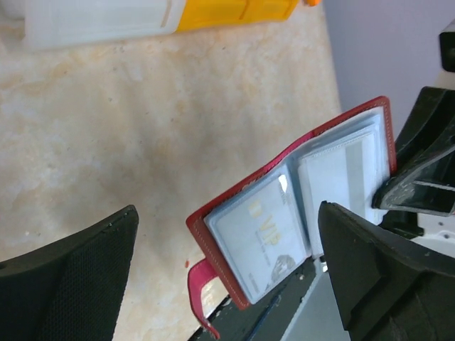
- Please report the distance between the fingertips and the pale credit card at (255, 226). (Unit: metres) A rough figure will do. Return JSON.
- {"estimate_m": 0.05}
